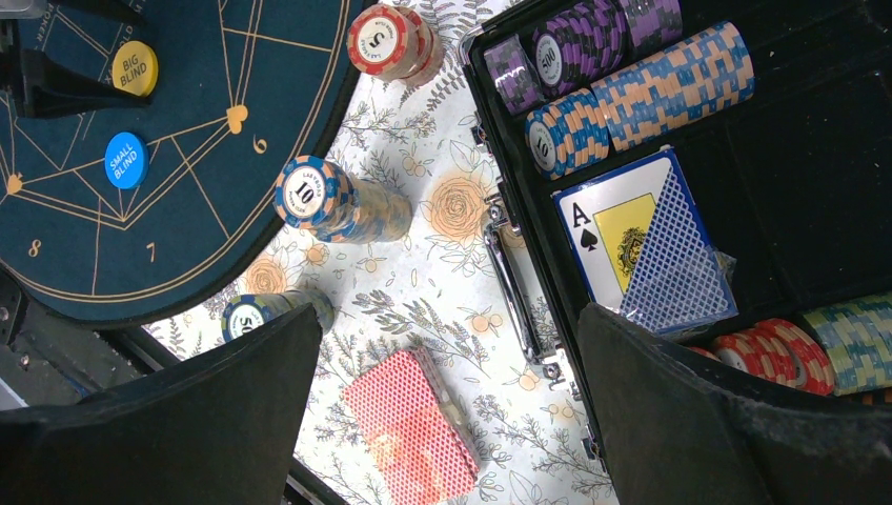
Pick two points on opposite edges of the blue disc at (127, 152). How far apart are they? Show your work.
Real size ≈ 4.9 cm
Endpoints: (127, 133), (127, 188)
Apparent size = 188 − 133 = 55 px
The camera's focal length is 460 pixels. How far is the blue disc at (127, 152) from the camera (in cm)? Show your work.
Depth = focal length × real size ÷ apparent size = 460 × 4.9 ÷ 55 = 41.0 cm
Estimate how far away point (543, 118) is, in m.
0.24
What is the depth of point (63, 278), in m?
0.43
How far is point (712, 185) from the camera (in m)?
0.23
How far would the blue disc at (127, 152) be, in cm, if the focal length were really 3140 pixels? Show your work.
Depth = focal length × real size ÷ apparent size = 3140 × 4.9 ÷ 55 = 279.7 cm
